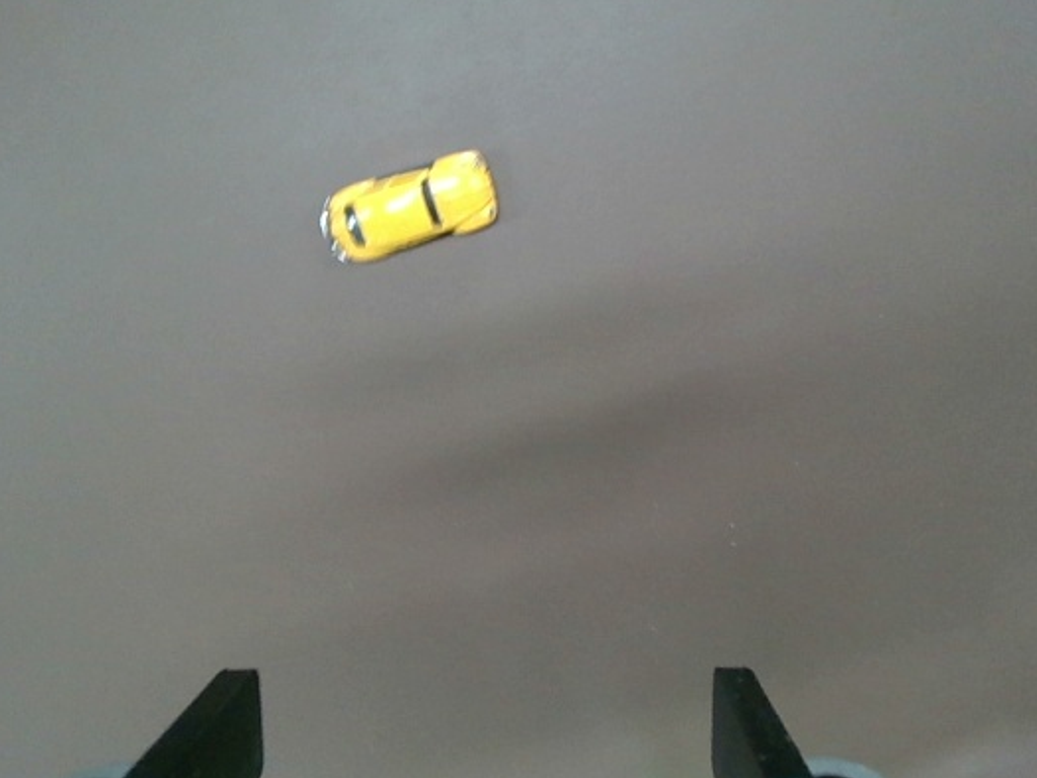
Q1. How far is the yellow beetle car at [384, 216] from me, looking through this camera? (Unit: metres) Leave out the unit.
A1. 0.468

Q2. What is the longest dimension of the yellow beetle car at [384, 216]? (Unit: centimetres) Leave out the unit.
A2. 11.2

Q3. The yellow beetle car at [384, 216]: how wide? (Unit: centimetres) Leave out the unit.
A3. 4.5

